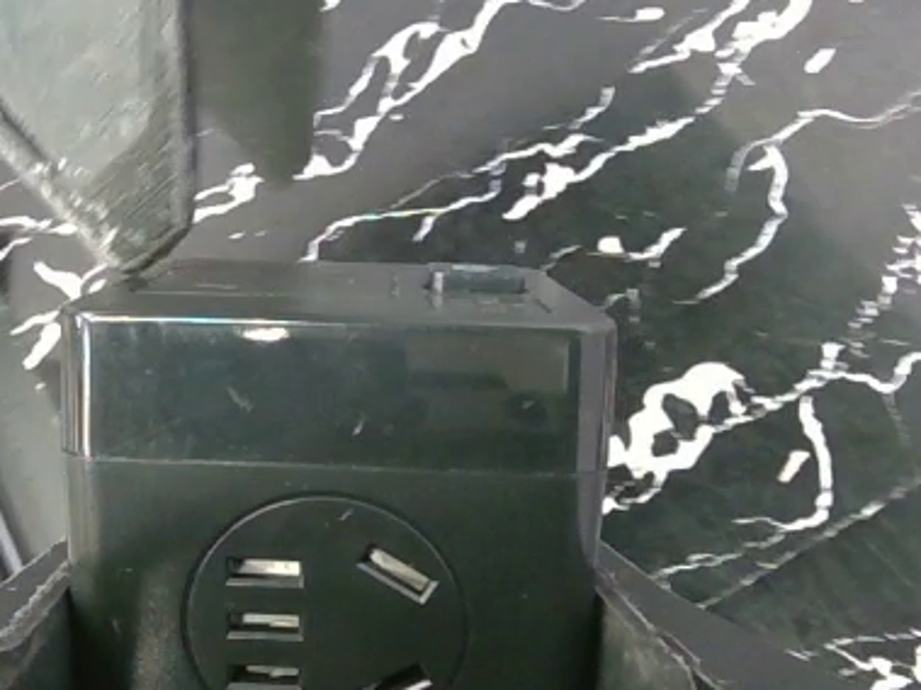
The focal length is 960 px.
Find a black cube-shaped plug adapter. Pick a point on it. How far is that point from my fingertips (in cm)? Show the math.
Where the fingertips would meet: at (331, 537), depth ≈ 14.9 cm
Black cube-shaped plug adapter: at (336, 470), depth ≈ 10.0 cm
Ahead = object depth - fingertip depth = 10.0 - 14.9 = -4.9 cm
Right of the fingertips ≈ 0.1 cm
Down from the fingertips ≈ -1.3 cm
Total distance = √(ahead² + right² + down²) = √((-4.9)² + 0.1² + (-1.3)²) = 5.1 cm
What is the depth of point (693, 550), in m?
0.286
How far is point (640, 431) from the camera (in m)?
0.299
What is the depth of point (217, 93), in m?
0.188
